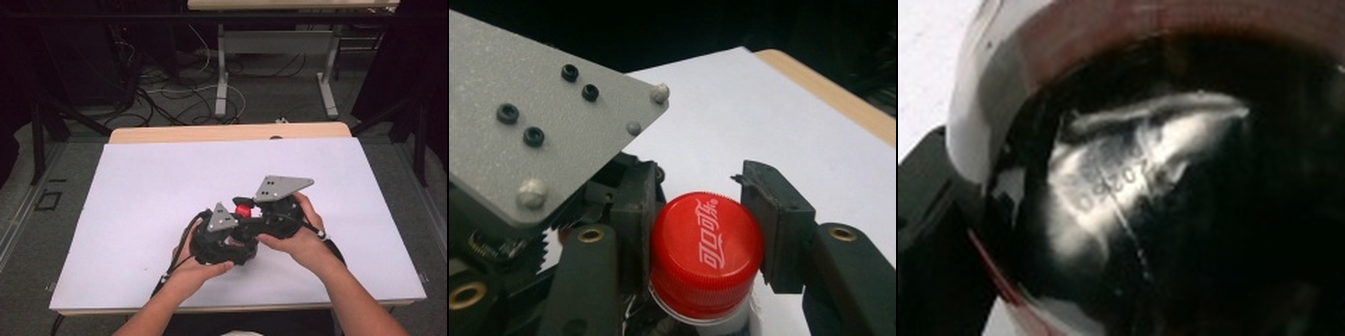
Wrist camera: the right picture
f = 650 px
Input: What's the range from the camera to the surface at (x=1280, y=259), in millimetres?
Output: 65 millimetres
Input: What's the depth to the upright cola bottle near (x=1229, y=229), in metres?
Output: 0.065 metres
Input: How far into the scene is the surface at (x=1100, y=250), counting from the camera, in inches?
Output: 2.6 inches
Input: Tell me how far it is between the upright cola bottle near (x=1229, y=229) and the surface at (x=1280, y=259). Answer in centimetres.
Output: 0.6 centimetres
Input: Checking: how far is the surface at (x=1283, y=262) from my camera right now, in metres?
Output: 0.065 metres
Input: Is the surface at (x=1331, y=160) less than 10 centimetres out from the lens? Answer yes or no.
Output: Yes
